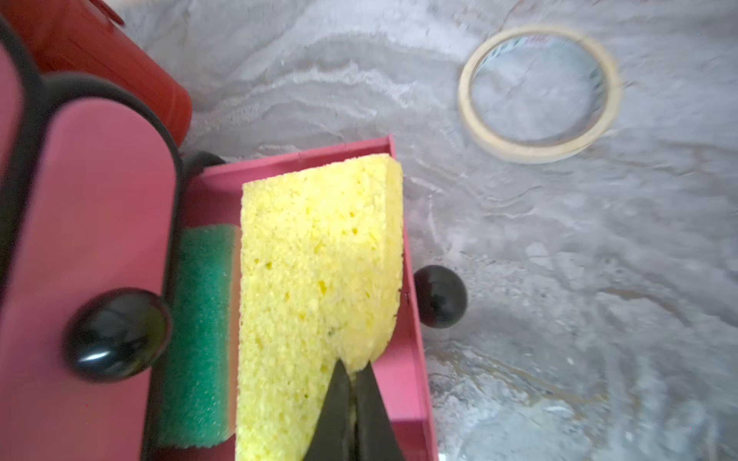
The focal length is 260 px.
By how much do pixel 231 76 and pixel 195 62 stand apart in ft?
0.17

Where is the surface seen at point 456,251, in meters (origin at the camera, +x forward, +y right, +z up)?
(0.167, 0.066, -0.014)

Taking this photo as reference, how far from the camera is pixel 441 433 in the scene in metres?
0.15

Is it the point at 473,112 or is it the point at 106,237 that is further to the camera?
the point at 473,112

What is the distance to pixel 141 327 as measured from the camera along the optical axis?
95 millimetres

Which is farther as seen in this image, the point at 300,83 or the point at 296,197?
the point at 300,83

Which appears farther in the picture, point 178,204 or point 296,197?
point 178,204

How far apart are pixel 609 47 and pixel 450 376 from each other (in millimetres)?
228

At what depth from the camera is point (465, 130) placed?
183 mm

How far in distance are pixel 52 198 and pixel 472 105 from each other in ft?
0.71

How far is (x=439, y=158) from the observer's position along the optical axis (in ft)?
0.60

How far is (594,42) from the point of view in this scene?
16.9 cm

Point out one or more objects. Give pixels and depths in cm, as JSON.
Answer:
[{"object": "pink drawer", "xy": [403, 403], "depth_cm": 14.9}, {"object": "green sponge", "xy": [199, 319], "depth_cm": 15.0}, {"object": "yellow sponge", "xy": [316, 279], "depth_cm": 9.9}]

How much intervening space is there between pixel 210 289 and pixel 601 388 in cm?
22.1

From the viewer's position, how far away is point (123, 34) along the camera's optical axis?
0.634ft

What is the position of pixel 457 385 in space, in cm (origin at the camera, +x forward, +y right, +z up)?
(15.0, 6.0, -8.6)

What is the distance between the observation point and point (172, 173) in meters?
0.14

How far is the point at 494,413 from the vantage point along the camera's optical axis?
14.3 centimetres
